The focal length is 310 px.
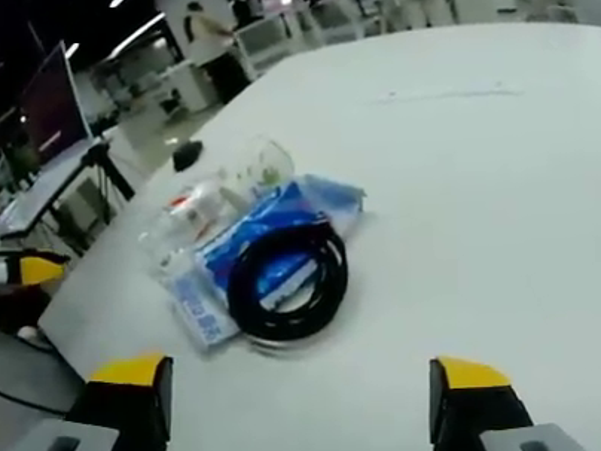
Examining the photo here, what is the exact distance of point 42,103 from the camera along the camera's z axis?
53.0 cm

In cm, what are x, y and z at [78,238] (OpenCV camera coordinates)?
(-125.9, 9.1, 146.6)

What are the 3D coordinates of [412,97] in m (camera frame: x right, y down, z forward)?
(0.195, -0.218, 0.485)

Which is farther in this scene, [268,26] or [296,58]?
[268,26]

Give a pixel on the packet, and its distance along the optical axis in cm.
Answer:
[272,219], 32.3 cm

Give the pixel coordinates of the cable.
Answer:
[290, 285]

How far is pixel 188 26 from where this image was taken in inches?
105.95

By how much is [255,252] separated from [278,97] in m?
0.554

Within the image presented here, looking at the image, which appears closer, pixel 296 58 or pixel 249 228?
pixel 249 228

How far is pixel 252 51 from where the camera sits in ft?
8.625

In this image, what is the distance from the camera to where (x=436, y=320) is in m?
0.213

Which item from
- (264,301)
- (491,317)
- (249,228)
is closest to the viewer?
(491,317)

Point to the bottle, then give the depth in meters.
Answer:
(191, 213), 0.392 meters

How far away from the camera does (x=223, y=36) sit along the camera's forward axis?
2.864 metres

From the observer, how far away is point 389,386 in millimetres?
191

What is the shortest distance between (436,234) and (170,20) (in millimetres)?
5115

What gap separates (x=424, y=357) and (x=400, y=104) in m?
0.417

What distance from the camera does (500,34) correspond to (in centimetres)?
61.5

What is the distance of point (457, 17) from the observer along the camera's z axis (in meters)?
2.217

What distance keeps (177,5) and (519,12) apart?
14.789ft
